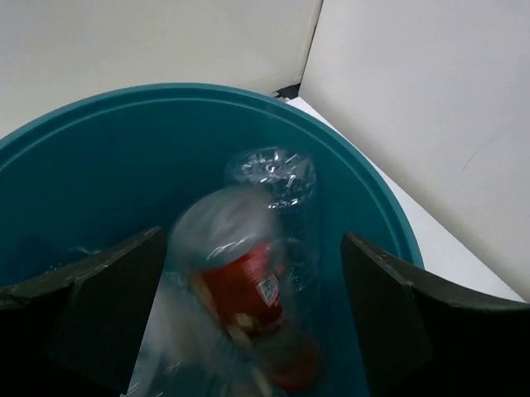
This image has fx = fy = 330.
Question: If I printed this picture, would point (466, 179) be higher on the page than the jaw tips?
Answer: yes

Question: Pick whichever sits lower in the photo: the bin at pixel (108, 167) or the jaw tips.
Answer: the jaw tips

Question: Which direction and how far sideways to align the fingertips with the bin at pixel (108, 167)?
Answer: left 11.0 cm

